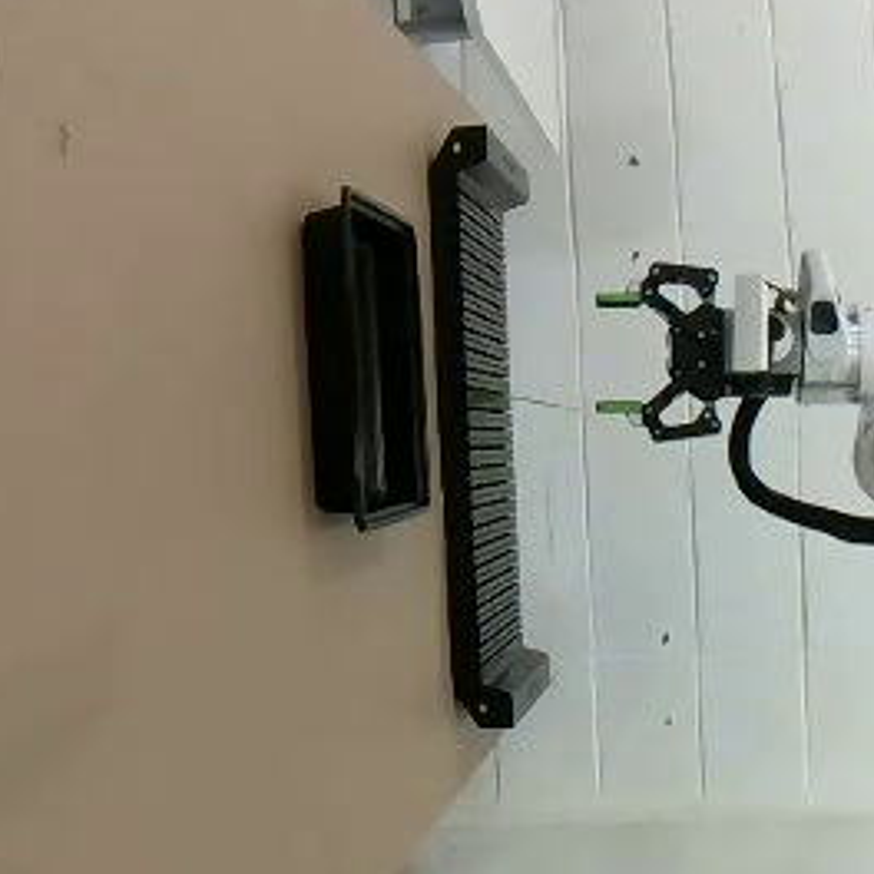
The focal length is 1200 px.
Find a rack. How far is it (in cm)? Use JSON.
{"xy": [485, 432], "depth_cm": 96.7}
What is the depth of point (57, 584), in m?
0.38
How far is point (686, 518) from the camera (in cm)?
206.8
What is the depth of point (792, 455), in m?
2.04
